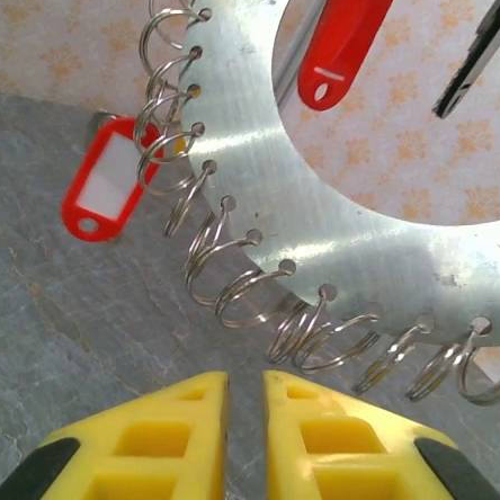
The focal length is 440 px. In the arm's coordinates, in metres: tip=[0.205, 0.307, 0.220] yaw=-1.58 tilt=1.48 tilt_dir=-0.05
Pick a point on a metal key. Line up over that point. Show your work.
Metal key: pixel (496, 37)
Going straight down, the gripper lands: below the picture
Error right in the picture ≈ 0.034 m
Error up in the picture ≈ 0.071 m
Picture right, in the arm's axes = (cos(yaw), sin(yaw)) = (cos(-1.58), sin(-1.58)) = (-0.009, -1.000)
Picture up, in the arm's axes = (-sin(yaw), cos(yaw)) = (1.000, -0.009)
Move = error right · picture right + error up · picture up = 0.034 · (-0.009, -1.000) + 0.071 · (1.000, -0.009) = (0.071, -0.035) m
Goal = tip + move = (0.205, 0.307) + (0.071, -0.035) = (0.276, 0.272) m
Distance to move = √(0.071² + (-0.035)²) = 0.079 m
Lined up before moving (within 0.02 m)? 0.079 ≥ 0.02, so no
